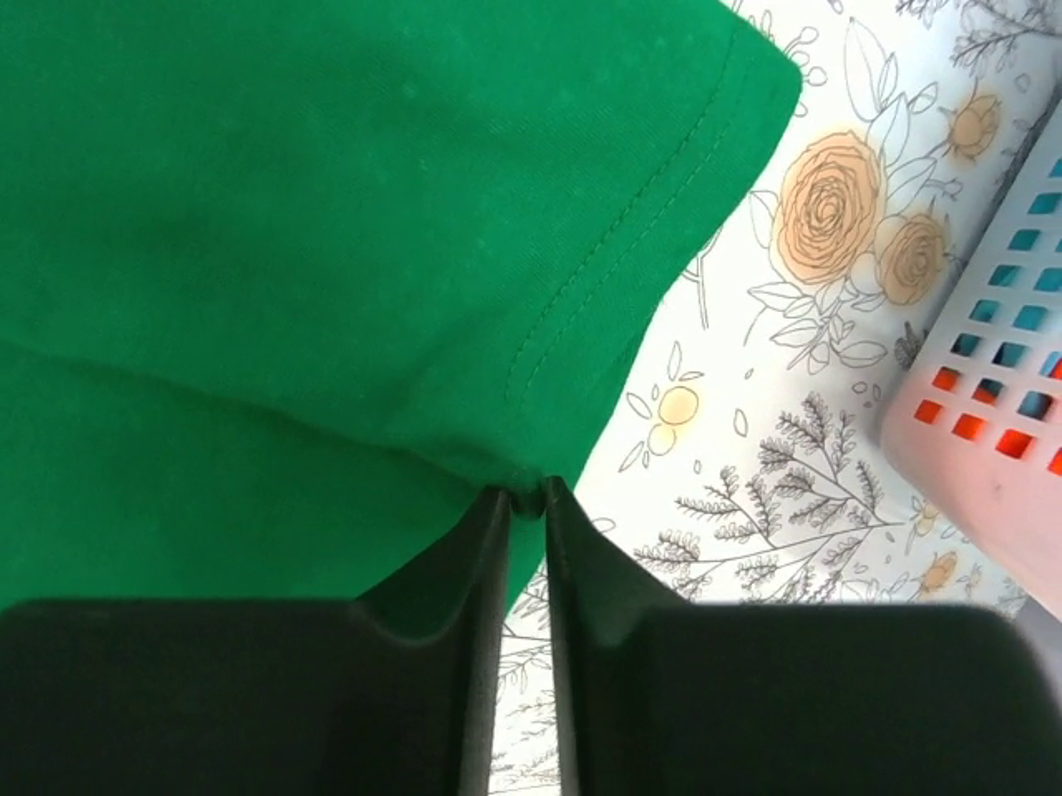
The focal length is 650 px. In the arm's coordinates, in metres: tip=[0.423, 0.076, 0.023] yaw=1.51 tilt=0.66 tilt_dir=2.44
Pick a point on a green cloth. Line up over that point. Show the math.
Green cloth: pixel (341, 257)
Where the gripper would land: (525, 489)
Offset right in the image ≈ -0.036 m
Offset up in the image ≈ 0.054 m
Image right, in the arm's axes = (cos(yaw), sin(yaw)) = (cos(1.51), sin(1.51)) = (0.061, 0.998)
Image up, in the arm's axes = (-sin(yaw), cos(yaw)) = (-0.998, 0.061)
Move = offset right * image right + offset up * image up = -0.036 * (0.061, 0.998) + 0.054 * (-0.998, 0.061) = (-0.056, -0.033) m
New position = tip + move = (0.423, 0.076) + (-0.056, -0.033) = (0.367, 0.043) m
Length of the move = sqrt((-0.056)^2 + (-0.033)^2) = 0.065 m
Lined up to begin with (within 0.02 m)? 0.065 >= 0.02, so no
